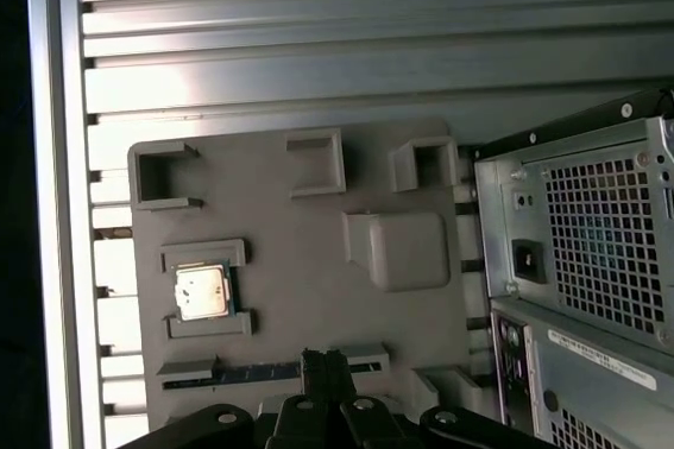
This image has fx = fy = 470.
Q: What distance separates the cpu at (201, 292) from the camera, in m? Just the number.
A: 0.300
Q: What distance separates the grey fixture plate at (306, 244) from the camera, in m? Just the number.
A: 0.315
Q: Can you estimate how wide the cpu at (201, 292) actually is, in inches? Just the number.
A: 1.4
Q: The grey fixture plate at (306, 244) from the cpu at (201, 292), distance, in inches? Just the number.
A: 2.9
